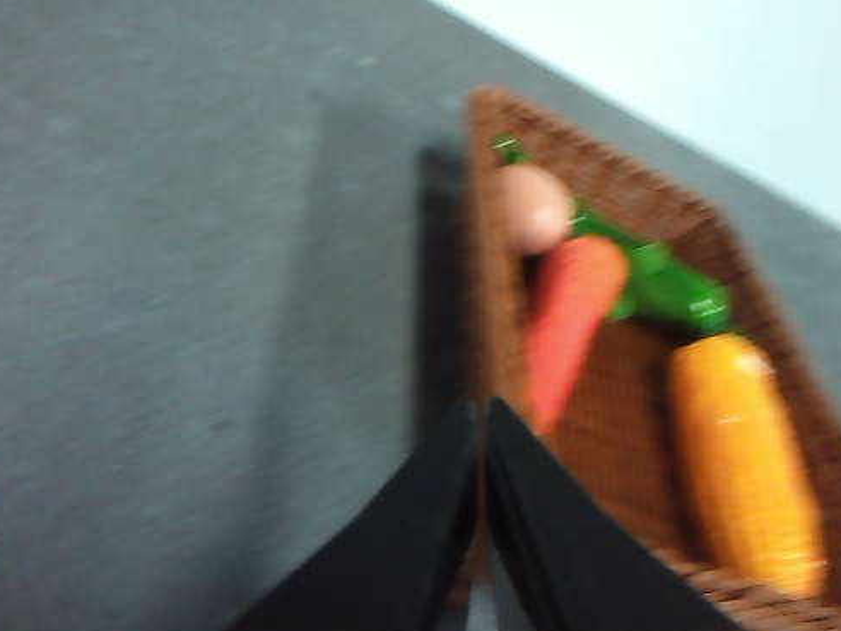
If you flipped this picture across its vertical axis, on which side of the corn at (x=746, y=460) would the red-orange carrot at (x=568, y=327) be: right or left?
right
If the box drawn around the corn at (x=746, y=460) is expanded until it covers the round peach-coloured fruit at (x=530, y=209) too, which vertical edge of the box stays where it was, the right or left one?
right
